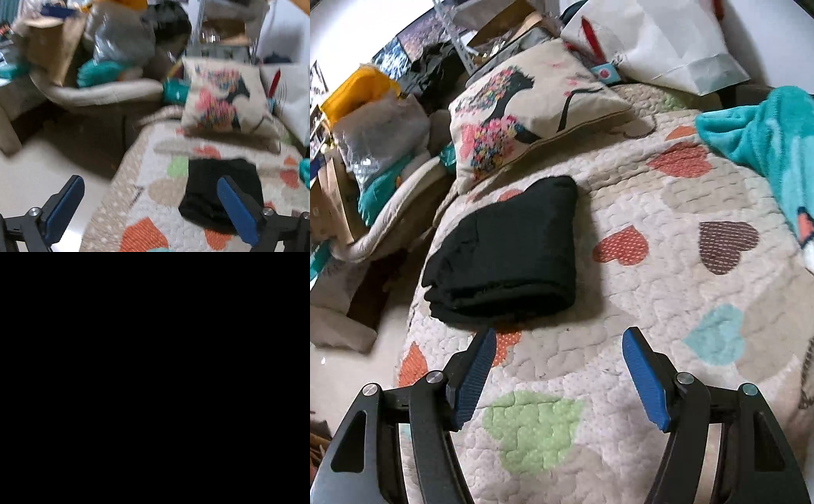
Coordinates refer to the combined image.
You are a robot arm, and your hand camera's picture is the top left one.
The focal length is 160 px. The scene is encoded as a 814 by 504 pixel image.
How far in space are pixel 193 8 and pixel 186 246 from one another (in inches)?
90.45

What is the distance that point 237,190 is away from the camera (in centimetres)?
8.9

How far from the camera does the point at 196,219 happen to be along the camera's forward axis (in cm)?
28.0

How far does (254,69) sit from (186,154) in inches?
20.73

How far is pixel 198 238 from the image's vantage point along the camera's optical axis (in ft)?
0.823

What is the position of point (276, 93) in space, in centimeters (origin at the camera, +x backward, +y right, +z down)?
(-60.0, 56.8, -15.3)

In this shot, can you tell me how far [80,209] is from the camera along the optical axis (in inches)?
23.34

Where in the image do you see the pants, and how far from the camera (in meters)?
(207, 189), 0.293 meters

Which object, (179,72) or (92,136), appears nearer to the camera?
(179,72)

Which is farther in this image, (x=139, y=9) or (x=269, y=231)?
(x=139, y=9)

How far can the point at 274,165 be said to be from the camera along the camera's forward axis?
16.63 inches

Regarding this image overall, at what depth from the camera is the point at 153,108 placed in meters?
0.659

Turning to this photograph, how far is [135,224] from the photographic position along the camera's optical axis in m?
0.274

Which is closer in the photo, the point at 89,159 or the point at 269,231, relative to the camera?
the point at 269,231

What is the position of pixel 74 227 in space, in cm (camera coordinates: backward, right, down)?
(-50.9, -32.3, 41.3)

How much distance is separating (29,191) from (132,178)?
62.4cm

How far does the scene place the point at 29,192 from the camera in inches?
22.71

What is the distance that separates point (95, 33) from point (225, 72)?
1.986 ft
